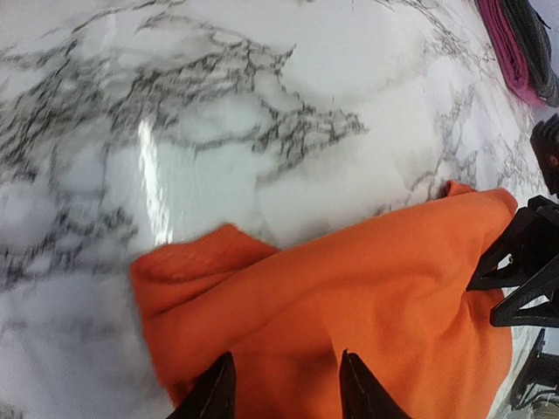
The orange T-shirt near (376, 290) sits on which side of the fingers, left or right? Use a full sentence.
To bring the tool in line with the orange T-shirt, nudge it right.
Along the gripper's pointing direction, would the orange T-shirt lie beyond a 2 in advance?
No
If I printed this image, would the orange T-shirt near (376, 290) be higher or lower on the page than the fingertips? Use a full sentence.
In the image, the orange T-shirt near (376, 290) appears higher than the fingertips.
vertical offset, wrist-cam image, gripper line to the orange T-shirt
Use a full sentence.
To line the gripper up with the orange T-shirt in its own frame, it must move 0.3 in up.
